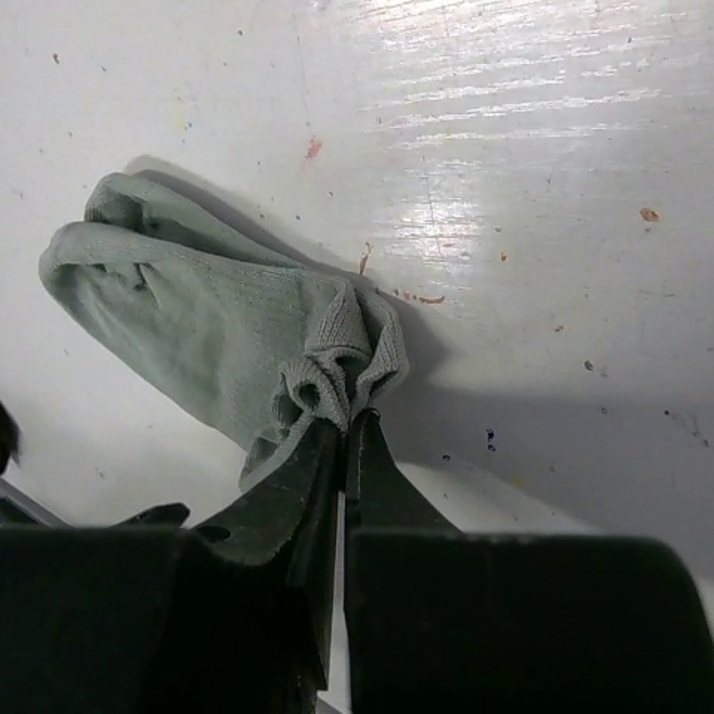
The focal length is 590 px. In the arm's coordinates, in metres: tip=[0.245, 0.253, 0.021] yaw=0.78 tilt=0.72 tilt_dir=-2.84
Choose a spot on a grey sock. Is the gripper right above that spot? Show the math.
Grey sock: pixel (186, 320)
Where the gripper would land: (376, 404)
Gap right in the image: about -0.065 m
Gap up in the image: about 0.008 m
Image right, in the arm's axes = (cos(yaw), sin(yaw)) = (cos(0.78), sin(0.78)) = (0.711, 0.703)
Image up, in the arm's axes = (-sin(yaw), cos(yaw)) = (-0.703, 0.711)
Move = gap right * image right + gap up * image up = -0.065 * (0.711, 0.703) + 0.008 * (-0.703, 0.711) = (-0.052, -0.040) m
Target = tip + move = (0.245, 0.253) + (-0.052, -0.040) = (0.193, 0.213) m
Length of the move = sqrt((-0.052)^2 + (-0.040)^2) = 0.066 m
Lined up (within 0.02 m)? 0.066 >= 0.02, so no
